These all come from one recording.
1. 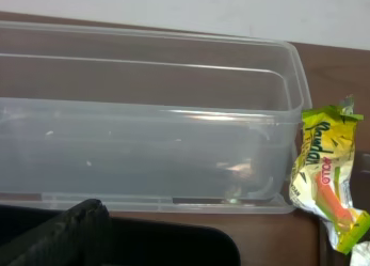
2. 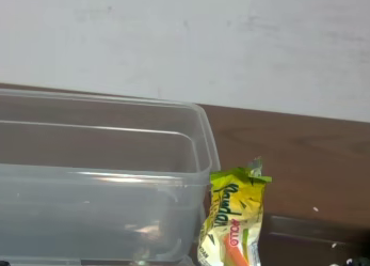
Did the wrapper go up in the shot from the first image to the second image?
No
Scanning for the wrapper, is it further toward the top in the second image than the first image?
No
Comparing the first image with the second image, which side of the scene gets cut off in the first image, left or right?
Right
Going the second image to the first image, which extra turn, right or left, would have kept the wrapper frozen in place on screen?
Right
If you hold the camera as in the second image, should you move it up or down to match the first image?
Down
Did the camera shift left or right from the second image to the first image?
Left
